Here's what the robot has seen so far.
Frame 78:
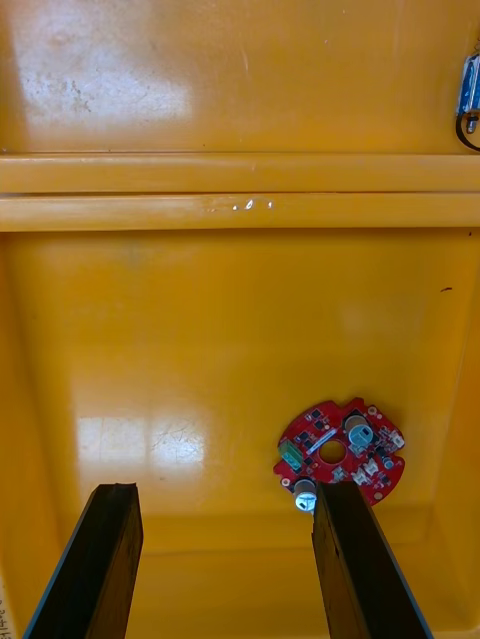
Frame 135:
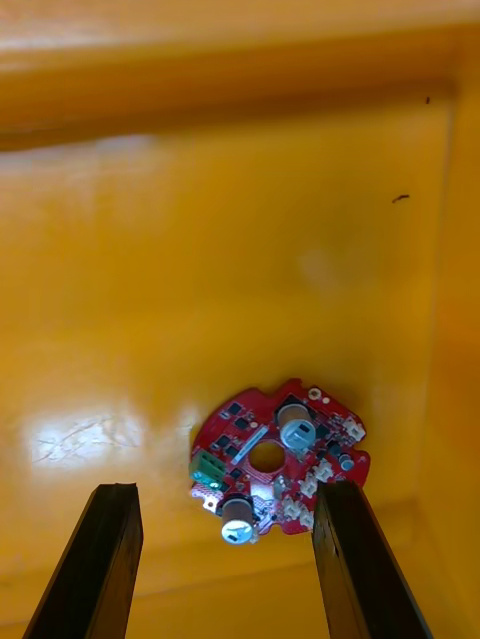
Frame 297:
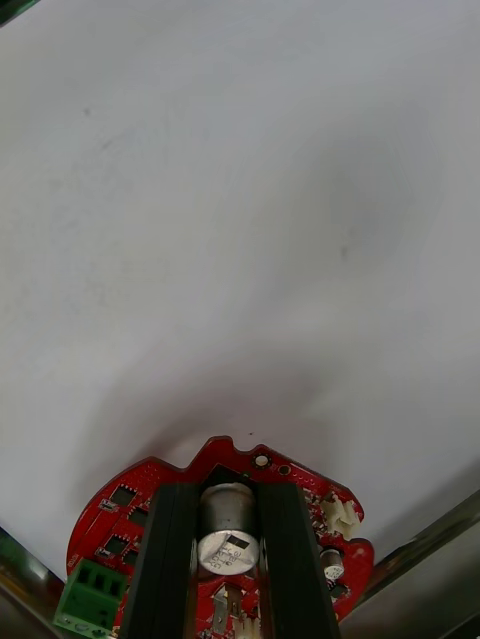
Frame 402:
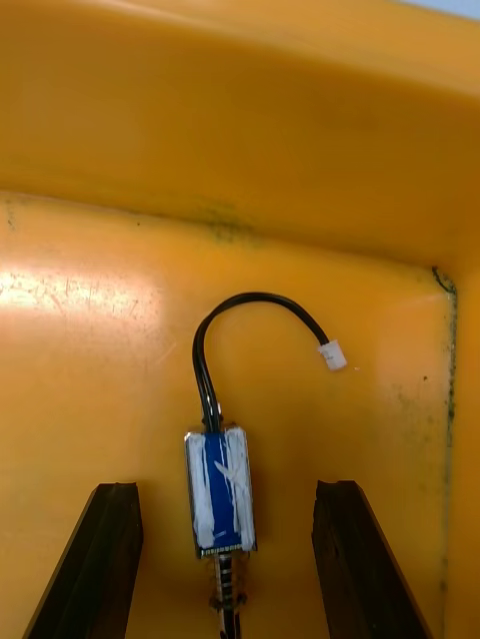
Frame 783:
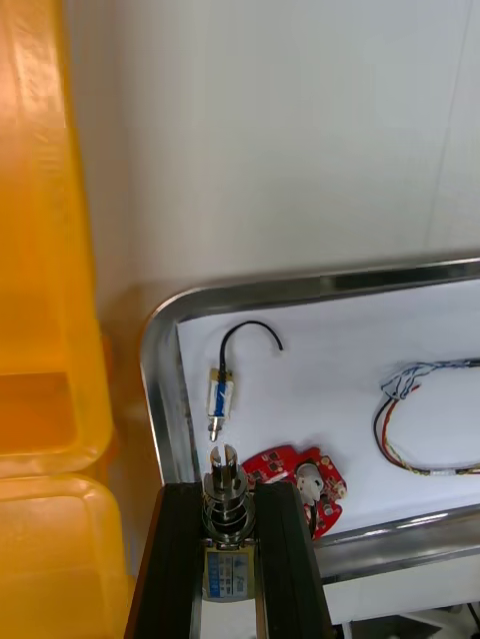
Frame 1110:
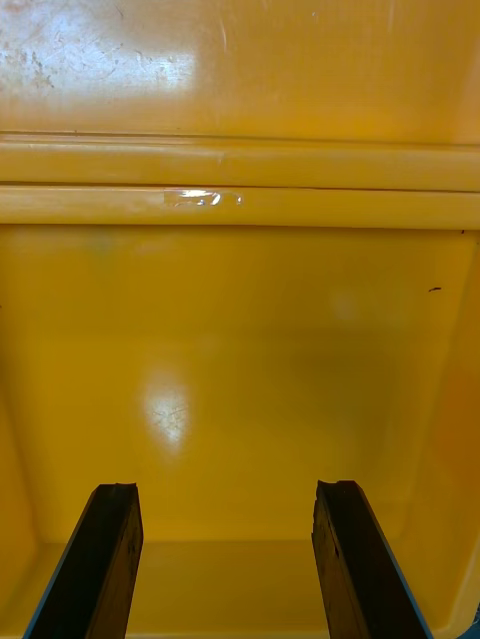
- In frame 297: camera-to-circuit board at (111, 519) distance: 11 centimetres
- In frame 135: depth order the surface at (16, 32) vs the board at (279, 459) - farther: the board at (279, 459)
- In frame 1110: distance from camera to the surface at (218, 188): 16 centimetres
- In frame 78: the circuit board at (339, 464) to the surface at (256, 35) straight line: 28 centimetres
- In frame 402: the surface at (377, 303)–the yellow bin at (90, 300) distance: 9 centimetres
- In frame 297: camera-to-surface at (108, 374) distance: 12 centimetres
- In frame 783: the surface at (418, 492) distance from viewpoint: 33 centimetres
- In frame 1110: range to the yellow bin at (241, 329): 25 centimetres
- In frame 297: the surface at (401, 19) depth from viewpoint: 11 centimetres
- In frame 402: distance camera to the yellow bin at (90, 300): 12 centimetres
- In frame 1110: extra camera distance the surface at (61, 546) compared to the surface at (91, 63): 12 centimetres
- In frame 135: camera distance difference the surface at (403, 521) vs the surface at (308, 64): 10 centimetres
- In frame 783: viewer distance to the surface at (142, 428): 27 centimetres
